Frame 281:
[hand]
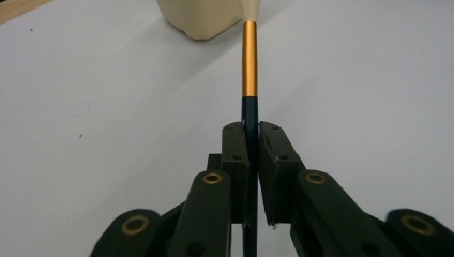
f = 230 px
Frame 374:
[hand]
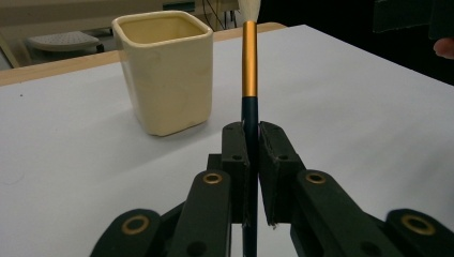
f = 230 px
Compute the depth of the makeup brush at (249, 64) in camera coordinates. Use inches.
approx. 3.5 inches

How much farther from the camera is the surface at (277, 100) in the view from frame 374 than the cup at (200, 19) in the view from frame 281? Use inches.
4.7 inches

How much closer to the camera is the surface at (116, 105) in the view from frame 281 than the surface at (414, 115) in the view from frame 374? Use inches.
4.6 inches

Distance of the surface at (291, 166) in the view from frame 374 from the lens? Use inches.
approx. 3.0 inches

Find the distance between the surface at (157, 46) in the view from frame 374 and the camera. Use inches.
approx. 7.5 inches

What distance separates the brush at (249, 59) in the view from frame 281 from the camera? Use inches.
approx. 3.6 inches

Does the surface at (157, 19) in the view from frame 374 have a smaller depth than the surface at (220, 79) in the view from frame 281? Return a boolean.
false

